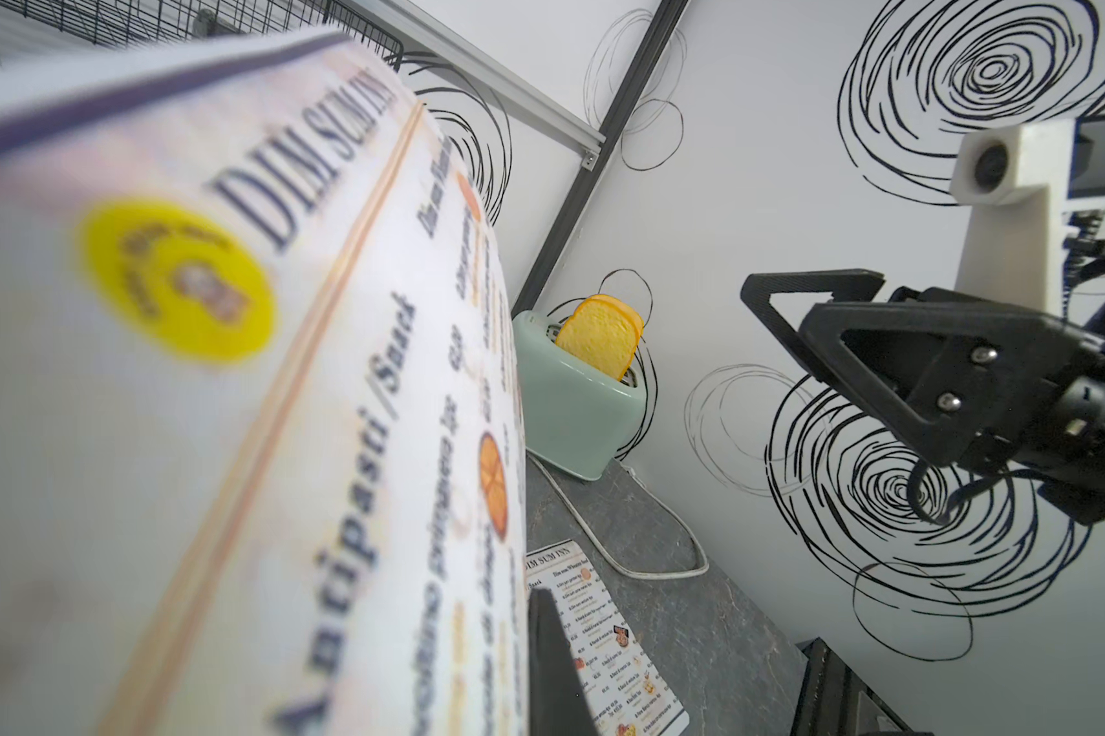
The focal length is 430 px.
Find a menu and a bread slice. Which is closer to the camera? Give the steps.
Menu: at (634, 705), depth ≈ 42.8 cm
Bread slice: at (600, 333), depth ≈ 61.1 cm
Comparison: 42.8 < 61.1
Closer to the camera: menu
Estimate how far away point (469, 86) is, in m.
0.612
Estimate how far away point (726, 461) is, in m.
0.715
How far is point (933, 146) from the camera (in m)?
0.543
